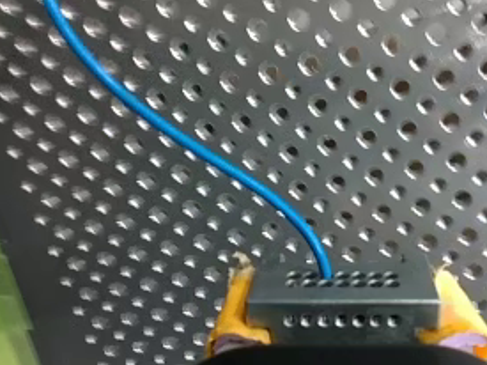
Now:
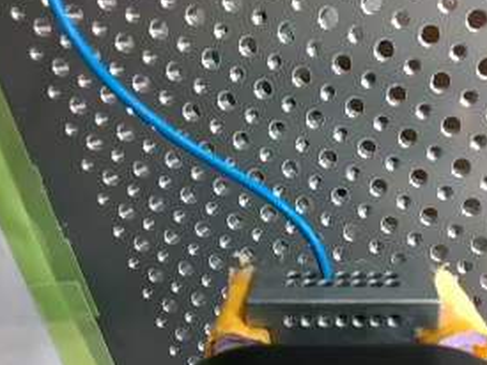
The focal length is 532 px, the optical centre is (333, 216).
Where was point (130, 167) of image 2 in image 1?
[70, 191]
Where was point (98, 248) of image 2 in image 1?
[34, 267]
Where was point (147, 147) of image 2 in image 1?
[88, 174]
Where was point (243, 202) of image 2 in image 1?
[180, 230]
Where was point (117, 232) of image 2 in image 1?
[54, 252]
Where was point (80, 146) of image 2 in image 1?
[21, 168]
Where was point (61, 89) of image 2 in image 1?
[4, 113]
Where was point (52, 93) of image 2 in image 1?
out of view
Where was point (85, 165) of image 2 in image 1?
[25, 186]
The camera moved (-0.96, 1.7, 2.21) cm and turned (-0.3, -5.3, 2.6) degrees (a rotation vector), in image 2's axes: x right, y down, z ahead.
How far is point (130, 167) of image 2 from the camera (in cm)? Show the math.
Match in image 1: (70, 191)
Lens distortion: small
With the camera's turn undone = (70, 191) rotated by (0.3, 5.3, -2.6) degrees = (128, 200)
Disparity in y = 200 - 167 = 33 px
Pixels from centre = 200 - 216 = -16 px
Depth = (focal length * move down - pixels from centre * move ahead) / disparity = (532 * 1.7 - (-16) * 2.21) / 33 = (904.4 - (-35.36)) / 33 = 939.76 / 33 = 28.5 cm
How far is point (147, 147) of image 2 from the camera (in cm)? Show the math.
Match in image 1: (88, 174)
Lens distortion: small
With the camera's turn undone = (88, 174) rotated by (0.3, 5.3, -2.6) degrees = (144, 182)
Disparity in y = 182 - 147 = 35 px
Pixels from centre = 182 - 216 = -34 px
Depth = (focal length * move down - pixels from centre * move ahead) / disparity = (532 * 1.7 - (-34) * 2.21) / 35 = (904.4 - (-75.14)) / 35 = 979.54 / 35 = 28.0 cm
